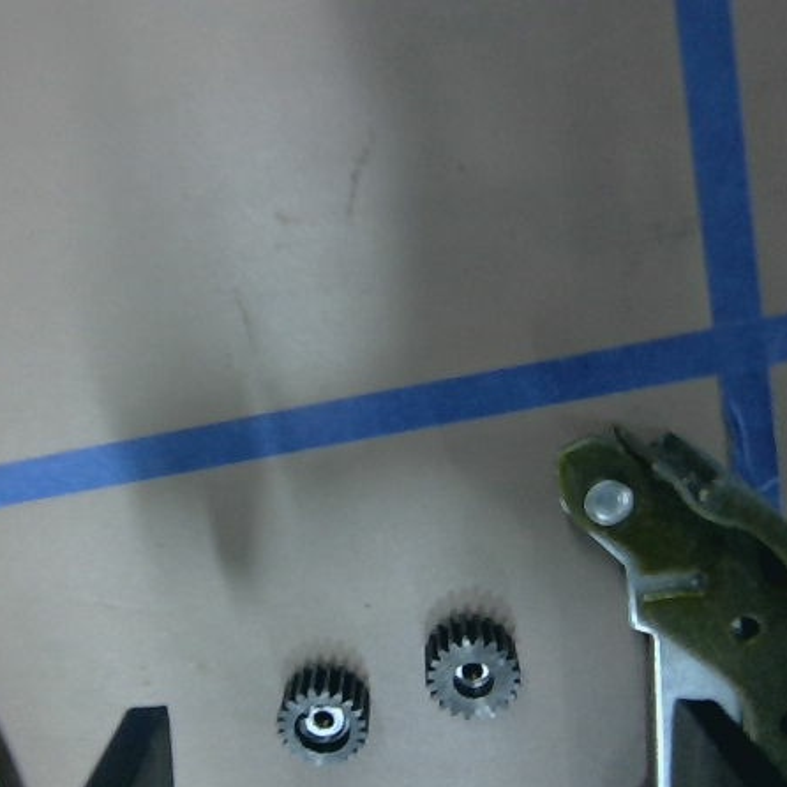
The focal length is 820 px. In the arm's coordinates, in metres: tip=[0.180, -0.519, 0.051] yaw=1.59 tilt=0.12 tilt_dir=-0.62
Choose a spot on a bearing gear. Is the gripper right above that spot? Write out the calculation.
Bearing gear: at (472, 652)
Going straight down, the gripper lands at: (416, 638)
Error right in the image: about 0.013 m
Error up in the image: about 0.000 m
Image right, in the arm's axes = (cos(yaw), sin(yaw)) = (cos(1.59), sin(1.59)) = (-0.019, 1.000)
Image up, in the arm's axes = (-sin(yaw), cos(yaw)) = (-1.000, -0.019)
Move = error right * image right + error up * image up = 0.013 * (-0.019, 1.000) + 0.000 * (-1.000, -0.019) = (0.000, 0.013) m
Goal = tip + move = (0.180, -0.519) + (0.000, 0.013) = (0.180, -0.506) m
Length of the move = sqrt(0.000^2 + 0.013^2) = 0.013 m
Lined up (within 0.02 m)? 0.013 < 0.02, so yes
